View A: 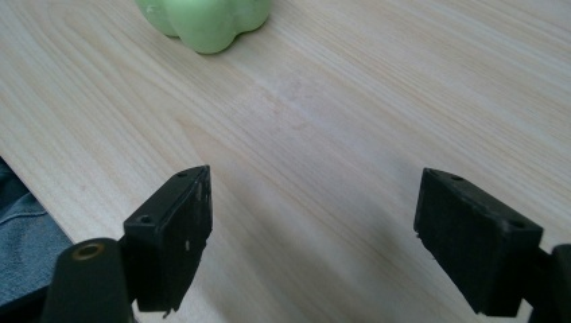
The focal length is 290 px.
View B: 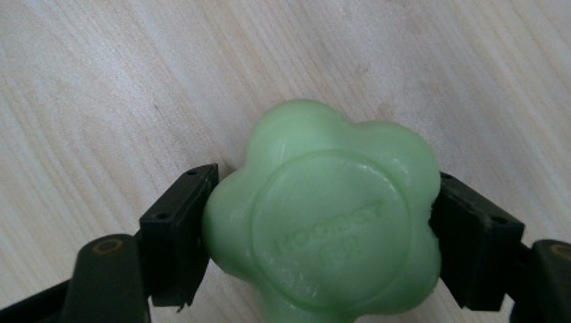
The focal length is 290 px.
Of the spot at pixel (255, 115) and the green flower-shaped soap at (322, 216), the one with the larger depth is the spot at pixel (255, 115).
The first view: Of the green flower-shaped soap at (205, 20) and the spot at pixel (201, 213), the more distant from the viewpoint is the green flower-shaped soap at (205, 20).
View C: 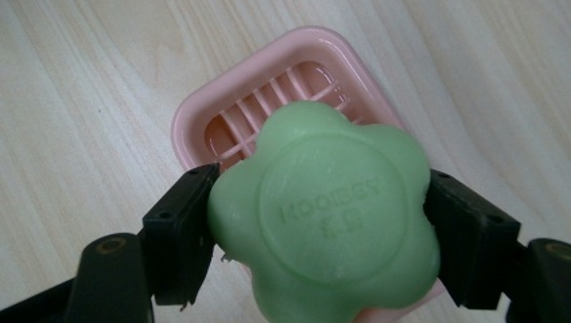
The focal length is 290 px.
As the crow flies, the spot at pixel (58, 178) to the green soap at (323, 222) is sixteen centimetres.
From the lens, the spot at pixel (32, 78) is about sixteen centimetres away.
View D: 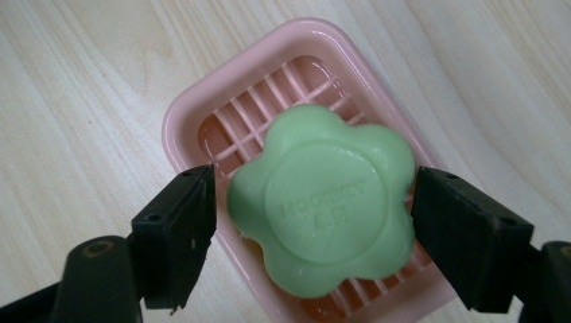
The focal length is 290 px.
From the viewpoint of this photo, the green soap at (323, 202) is nine centimetres away.
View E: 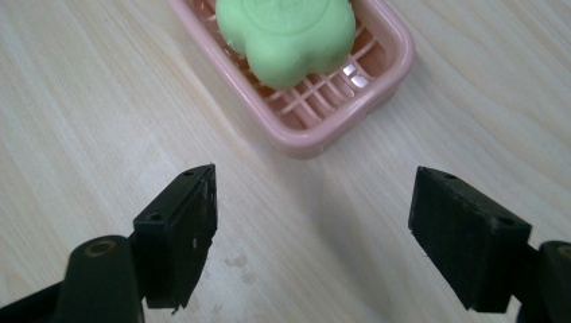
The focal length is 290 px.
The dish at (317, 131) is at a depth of fourteen centimetres.
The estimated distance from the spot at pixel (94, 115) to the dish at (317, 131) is fourteen centimetres.
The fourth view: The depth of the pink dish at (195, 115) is twelve centimetres.
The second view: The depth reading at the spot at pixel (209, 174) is eight centimetres.
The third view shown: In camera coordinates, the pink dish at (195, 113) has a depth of twelve centimetres.
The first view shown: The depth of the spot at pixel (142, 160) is thirteen centimetres.
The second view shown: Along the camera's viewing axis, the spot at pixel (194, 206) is seven centimetres out.
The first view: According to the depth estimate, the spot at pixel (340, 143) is thirteen centimetres from the camera.
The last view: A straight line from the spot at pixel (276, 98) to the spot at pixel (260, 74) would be two centimetres long.
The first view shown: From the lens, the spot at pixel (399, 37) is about fifteen centimetres away.
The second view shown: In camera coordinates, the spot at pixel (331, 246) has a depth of six centimetres.
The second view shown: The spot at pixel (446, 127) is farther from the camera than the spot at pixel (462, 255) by three centimetres.
